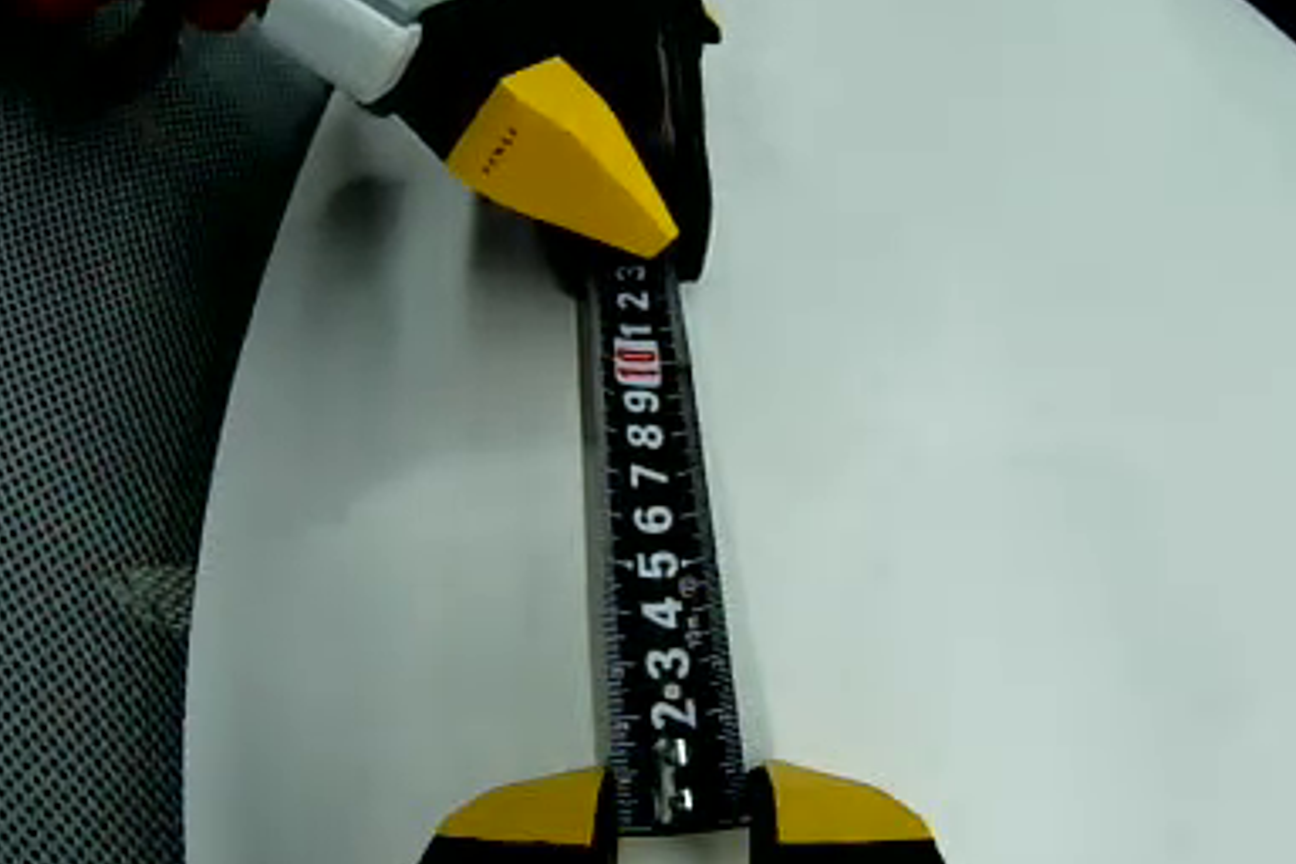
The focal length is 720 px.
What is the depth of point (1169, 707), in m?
0.121
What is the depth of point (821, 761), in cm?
12.5
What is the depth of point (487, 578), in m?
0.149
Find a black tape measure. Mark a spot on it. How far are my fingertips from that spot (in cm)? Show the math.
Where the fingertips would meet: at (705, 739), depth: about 12.5 cm
Black tape measure: at (653, 534), depth: about 13.2 cm
Ahead = object depth - fingertip depth = 13.2 - 12.5 = 0.7 cm
Right of the fingertips: about -1.0 cm
Down from the fingertips: about -3.9 cm
Distance = sqrt(ahead^2 + right^2 + down^2) = sqrt(0.7^2 + (-1.0)^2 + (-3.9)^2) = 4.1 cm
